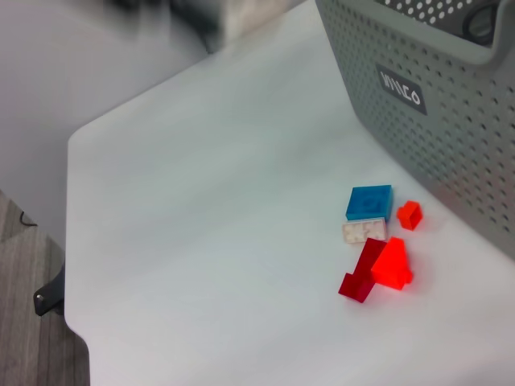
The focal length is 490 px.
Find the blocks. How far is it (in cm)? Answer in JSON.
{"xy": [376, 244], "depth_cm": 35.3}
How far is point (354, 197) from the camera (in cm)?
39.4
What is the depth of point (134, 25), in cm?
66.1
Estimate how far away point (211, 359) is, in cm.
35.4
